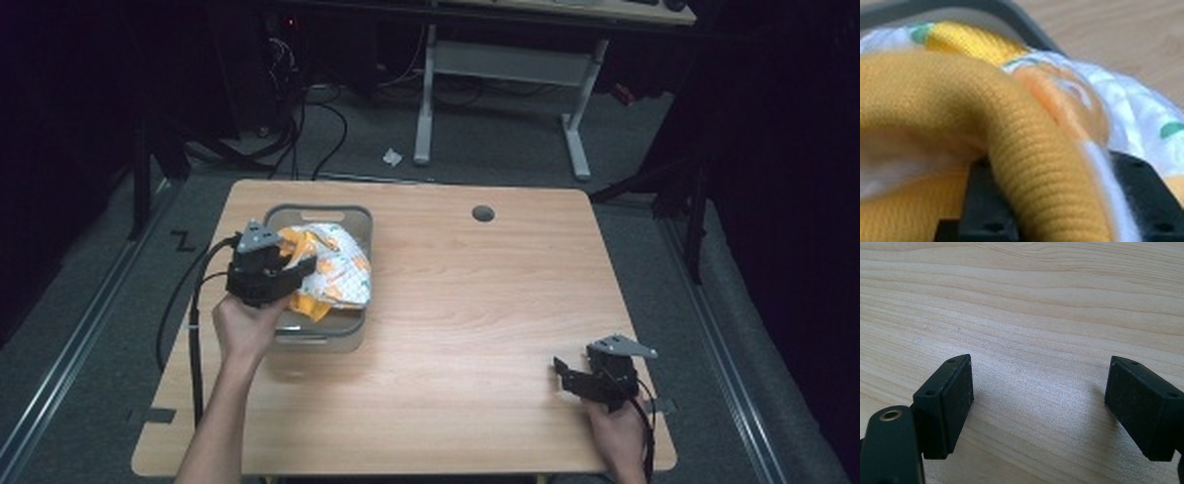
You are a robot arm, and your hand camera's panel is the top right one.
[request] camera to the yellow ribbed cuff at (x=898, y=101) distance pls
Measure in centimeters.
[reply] Roughly 9.8 cm from the viewpoint.
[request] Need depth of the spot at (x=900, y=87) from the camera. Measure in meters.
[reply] That's 0.098 m.
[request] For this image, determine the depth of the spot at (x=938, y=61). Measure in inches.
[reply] I'd estimate 3.9 in.
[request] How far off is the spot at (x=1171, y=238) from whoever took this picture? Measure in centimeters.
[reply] Its depth is about 7.8 cm.
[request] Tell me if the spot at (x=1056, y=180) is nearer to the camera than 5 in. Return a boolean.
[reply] True
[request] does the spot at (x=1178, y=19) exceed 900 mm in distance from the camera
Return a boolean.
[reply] False
